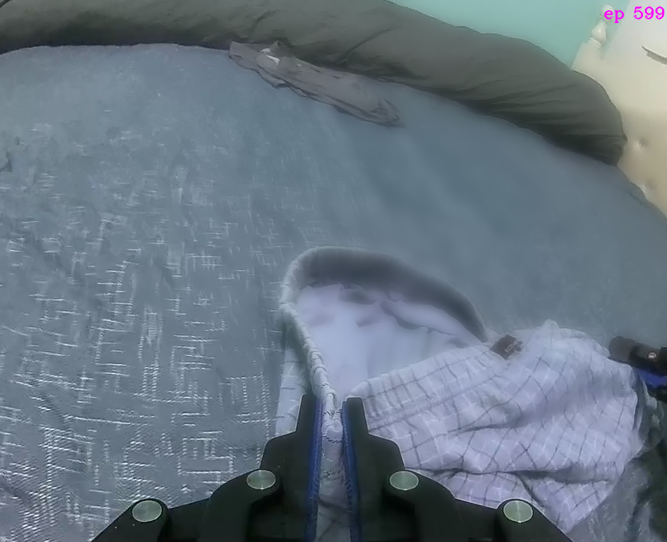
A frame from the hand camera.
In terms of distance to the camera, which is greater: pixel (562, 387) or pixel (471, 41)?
pixel (471, 41)

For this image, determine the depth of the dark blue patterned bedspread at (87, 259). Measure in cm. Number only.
18.7

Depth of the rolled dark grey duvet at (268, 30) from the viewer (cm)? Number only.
59.8

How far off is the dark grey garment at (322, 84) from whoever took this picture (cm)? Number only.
53.8

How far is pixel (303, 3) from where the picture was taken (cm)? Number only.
61.8

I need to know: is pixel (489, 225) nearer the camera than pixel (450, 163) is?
yes

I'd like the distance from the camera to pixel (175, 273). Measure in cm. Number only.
20.1

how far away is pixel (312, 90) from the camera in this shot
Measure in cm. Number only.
51.4

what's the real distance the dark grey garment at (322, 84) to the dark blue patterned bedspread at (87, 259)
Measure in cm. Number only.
47.1

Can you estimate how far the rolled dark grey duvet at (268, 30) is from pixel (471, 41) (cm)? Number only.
48.5

